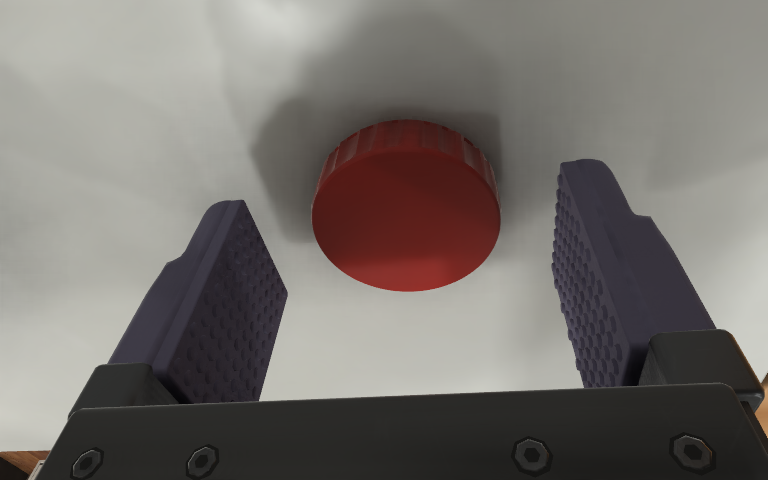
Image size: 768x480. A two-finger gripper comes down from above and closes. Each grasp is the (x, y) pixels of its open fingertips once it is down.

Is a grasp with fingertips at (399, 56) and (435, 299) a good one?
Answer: Yes

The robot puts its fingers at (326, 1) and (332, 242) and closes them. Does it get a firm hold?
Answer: No

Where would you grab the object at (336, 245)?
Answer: [[283, 198], [531, 208]]

